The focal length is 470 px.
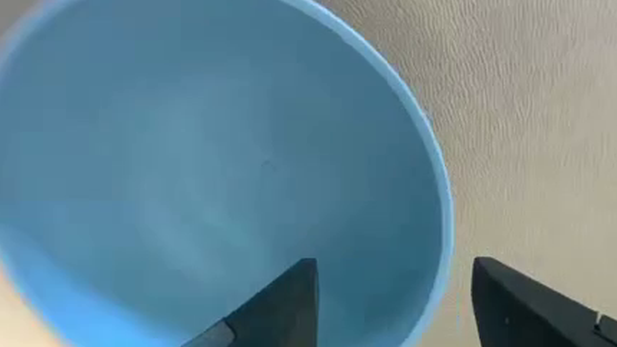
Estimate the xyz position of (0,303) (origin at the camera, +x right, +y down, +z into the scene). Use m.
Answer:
(-0.171, 0.073, 0.275)

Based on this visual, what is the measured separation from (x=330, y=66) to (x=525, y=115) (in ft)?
0.296

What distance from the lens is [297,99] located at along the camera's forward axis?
18.2cm

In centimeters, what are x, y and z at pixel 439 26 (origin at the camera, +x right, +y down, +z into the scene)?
(5.2, -5.8, 18.4)

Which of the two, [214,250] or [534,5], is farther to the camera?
[214,250]

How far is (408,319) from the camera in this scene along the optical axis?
0.151m

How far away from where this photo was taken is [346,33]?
12.1 cm

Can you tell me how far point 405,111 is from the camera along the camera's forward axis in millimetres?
127

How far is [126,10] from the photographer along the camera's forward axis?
13.9cm

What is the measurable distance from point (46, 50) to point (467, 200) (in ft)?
0.536

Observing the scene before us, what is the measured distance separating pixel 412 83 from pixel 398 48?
0.016 m

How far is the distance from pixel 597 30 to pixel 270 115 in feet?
0.431

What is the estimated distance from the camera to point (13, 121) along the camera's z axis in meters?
0.154

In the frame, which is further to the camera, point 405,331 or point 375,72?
point 405,331

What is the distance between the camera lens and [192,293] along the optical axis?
0.207 m

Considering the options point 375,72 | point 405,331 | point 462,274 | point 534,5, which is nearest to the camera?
point 375,72

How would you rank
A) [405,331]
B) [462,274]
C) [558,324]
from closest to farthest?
[558,324]
[405,331]
[462,274]

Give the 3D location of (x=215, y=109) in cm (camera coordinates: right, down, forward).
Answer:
(-3.6, -2.5, 19.2)

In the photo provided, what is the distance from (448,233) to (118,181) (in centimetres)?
12.9

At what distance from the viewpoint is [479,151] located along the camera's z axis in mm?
195

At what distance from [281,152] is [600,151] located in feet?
0.440

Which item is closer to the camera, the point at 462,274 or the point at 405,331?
the point at 405,331

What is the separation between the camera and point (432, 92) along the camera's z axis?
0.192m
